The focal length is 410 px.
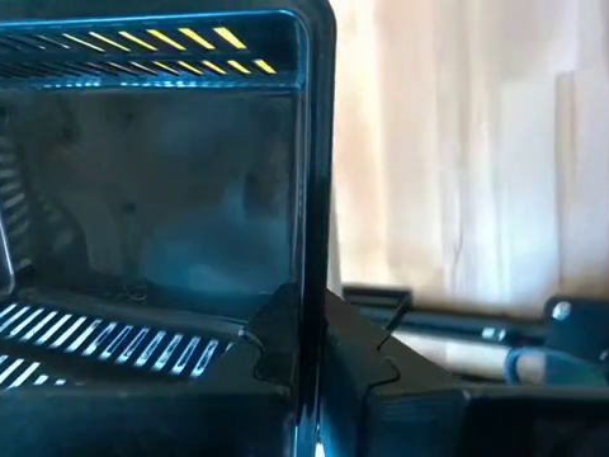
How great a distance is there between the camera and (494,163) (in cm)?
31.4

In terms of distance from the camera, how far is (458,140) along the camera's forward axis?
323mm

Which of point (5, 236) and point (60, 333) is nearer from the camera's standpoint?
point (60, 333)

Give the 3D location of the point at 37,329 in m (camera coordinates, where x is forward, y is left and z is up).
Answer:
(0.196, 0.135, -0.051)

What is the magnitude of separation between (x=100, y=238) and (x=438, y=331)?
271mm

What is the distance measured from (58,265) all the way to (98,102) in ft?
0.319

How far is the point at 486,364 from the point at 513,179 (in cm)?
14.8

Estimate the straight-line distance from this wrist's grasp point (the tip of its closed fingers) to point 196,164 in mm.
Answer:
107

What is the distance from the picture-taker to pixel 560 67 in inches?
11.23

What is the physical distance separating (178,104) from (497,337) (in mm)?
284

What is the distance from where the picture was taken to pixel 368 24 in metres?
0.341

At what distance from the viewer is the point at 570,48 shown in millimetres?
281

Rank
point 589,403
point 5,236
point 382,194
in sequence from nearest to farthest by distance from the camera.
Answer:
point 589,403 < point 5,236 < point 382,194

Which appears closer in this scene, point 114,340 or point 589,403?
point 589,403

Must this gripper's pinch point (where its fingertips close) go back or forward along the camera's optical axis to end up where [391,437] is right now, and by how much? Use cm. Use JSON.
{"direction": "back", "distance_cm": 5.7}

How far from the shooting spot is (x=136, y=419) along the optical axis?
3.3cm

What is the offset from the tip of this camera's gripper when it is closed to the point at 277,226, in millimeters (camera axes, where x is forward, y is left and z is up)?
(79, 14, 21)

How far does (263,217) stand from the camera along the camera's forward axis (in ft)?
0.620

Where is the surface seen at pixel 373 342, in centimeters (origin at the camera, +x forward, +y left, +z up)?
(7.3, -1.2, -2.0)

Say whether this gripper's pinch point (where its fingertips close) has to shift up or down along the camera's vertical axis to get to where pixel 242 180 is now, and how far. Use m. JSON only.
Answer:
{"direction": "up", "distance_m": 0.042}

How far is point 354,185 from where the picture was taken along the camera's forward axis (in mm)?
372

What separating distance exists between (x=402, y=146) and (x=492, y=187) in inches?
2.96

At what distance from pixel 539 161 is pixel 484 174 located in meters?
0.036

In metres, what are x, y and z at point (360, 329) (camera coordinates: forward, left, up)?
(0.078, -0.010, -0.019)

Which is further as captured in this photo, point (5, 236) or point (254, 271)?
point (5, 236)

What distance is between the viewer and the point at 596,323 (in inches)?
11.08

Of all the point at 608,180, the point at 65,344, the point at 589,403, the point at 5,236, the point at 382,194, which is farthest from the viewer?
the point at 382,194
